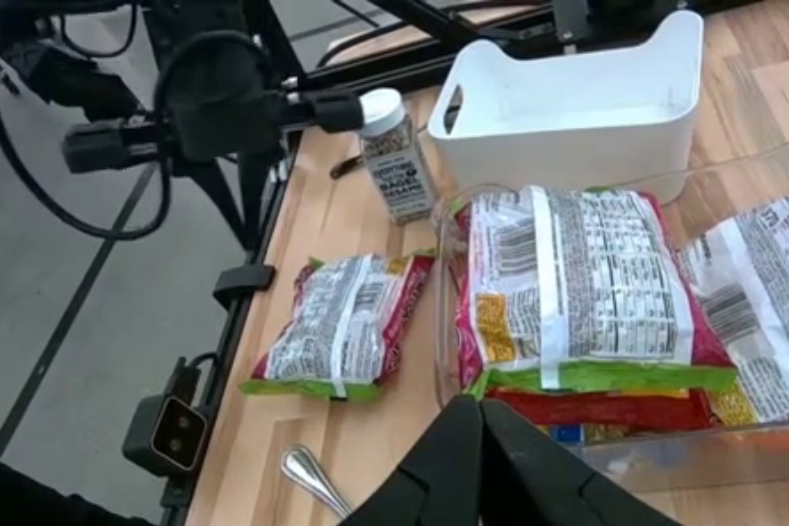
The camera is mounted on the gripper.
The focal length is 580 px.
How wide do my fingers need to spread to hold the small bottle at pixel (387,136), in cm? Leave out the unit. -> 4.6
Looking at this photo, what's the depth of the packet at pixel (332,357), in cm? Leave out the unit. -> 39.1
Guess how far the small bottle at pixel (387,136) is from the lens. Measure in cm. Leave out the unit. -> 44.7
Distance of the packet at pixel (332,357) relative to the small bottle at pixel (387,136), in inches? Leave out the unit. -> 7.1
